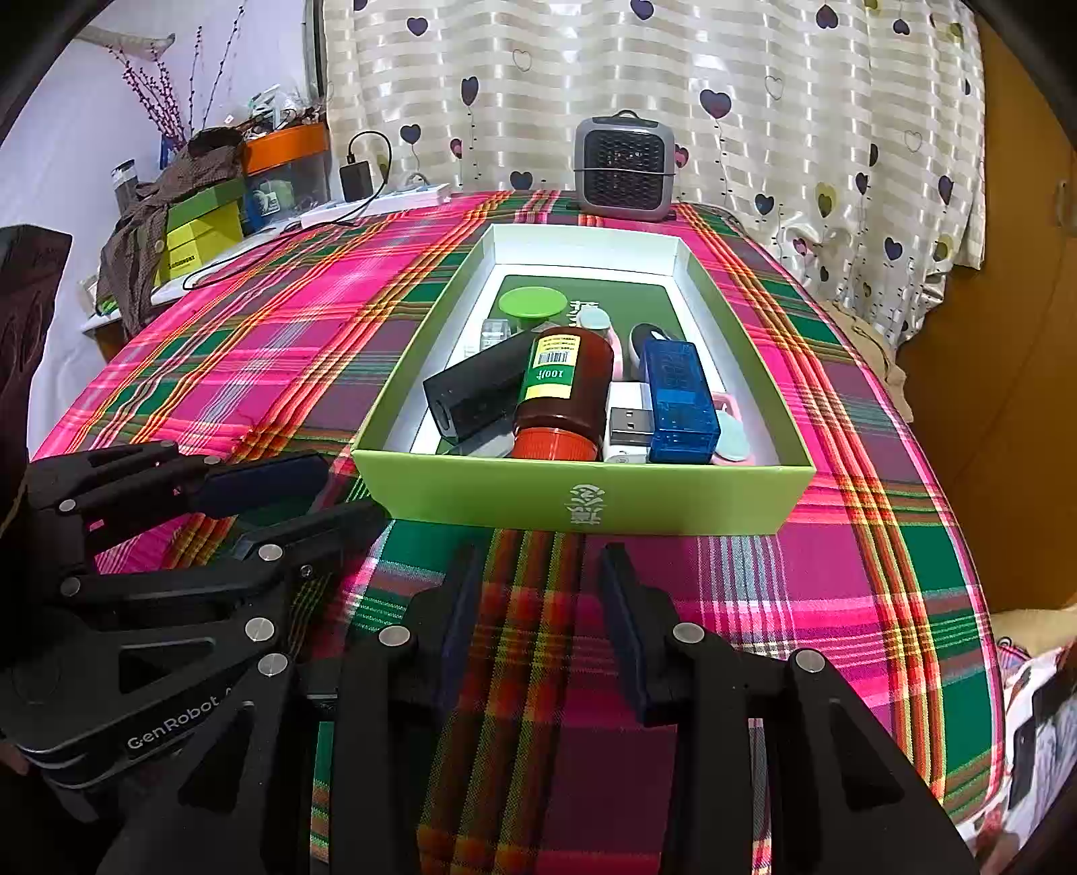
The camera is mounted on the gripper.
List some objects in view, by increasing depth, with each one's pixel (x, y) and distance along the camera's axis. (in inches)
green cardboard box: [392, 452], 4.7 in
blue plastic card reader: [686, 428], 4.8 in
brown medicine bottle: [560, 414], 5.0 in
black cylindrical object: [465, 398], 5.9 in
green round lid: [540, 303], 7.6 in
gray portable heater: [624, 161], 15.2 in
black power adapter: [355, 178], 20.2 in
clear plastic container: [287, 190], 25.3 in

